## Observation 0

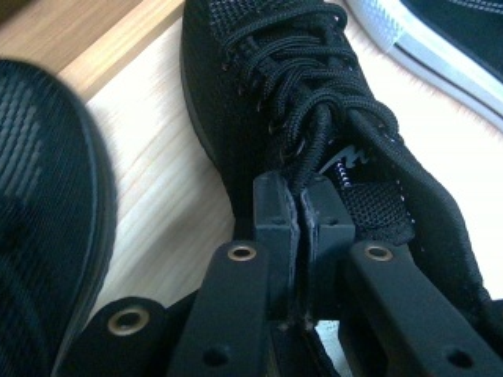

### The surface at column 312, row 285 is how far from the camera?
8.5 centimetres.

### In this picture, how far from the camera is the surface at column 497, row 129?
21.9 centimetres.

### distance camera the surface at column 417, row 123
21.9 centimetres.

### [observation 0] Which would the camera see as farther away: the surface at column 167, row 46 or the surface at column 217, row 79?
The surface at column 167, row 46.

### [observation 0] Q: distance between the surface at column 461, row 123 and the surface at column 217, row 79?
16.4 centimetres.

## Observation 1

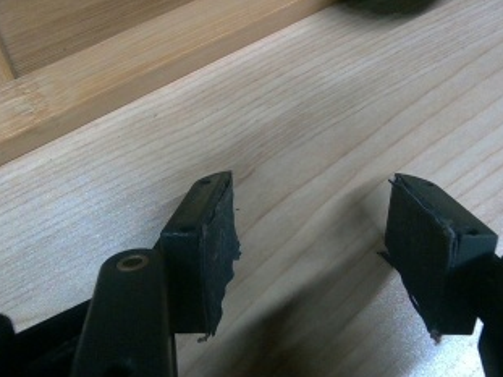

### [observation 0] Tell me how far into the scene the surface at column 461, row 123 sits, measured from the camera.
21.9 centimetres.

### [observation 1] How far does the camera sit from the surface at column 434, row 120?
12.0 centimetres.

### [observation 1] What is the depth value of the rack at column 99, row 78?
12.2 centimetres.

